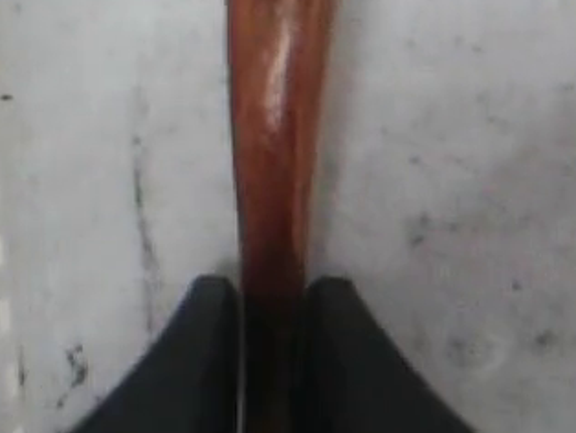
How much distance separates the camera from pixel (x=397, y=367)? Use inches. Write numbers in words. Four inches.
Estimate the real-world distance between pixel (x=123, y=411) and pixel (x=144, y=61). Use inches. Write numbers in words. Two inches.
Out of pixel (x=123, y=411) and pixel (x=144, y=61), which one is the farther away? Pixel (x=144, y=61).
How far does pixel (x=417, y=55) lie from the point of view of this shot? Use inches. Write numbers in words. Five inches.
